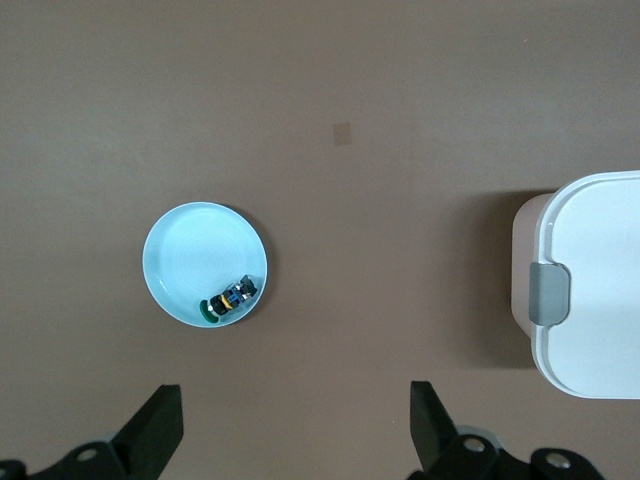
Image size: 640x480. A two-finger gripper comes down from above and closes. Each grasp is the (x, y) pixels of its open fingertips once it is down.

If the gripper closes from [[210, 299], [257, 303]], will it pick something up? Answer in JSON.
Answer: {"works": false, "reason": "finger_hits_object"}

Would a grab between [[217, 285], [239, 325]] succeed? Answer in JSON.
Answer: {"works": true}

